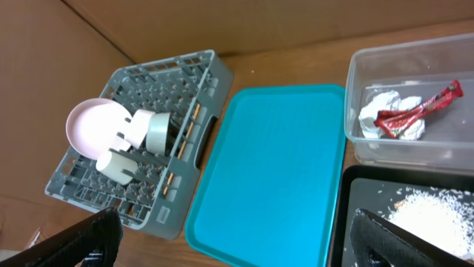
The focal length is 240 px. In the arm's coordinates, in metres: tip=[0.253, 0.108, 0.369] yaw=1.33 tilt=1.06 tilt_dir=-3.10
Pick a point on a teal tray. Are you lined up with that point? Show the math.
Teal tray: at (259, 225)
Where the gripper would land if lowered straight down: below the image
Gap right in the image ≈ -0.136 m
Gap up in the image ≈ 0.081 m
Image right, in the arm's axes = (cos(yaw), sin(yaw)) = (cos(1.33), sin(1.33)) = (0.238, 0.971)
Image up, in the arm's axes = (-sin(yaw), cos(yaw)) = (-0.971, 0.238)
Move = gap right × image right + gap up × image up = -0.136 × (0.238, 0.971) + 0.081 × (-0.971, 0.238) = (-0.111, -0.113) m
New position = tip + move = (0.253, 0.108) + (-0.111, -0.113) = (0.142, -0.005) m
Distance to move = √((-0.111)² + (-0.113)²) = 0.158 m
Lined up (within 0.02 m)? 0.158 ≥ 0.02, so no
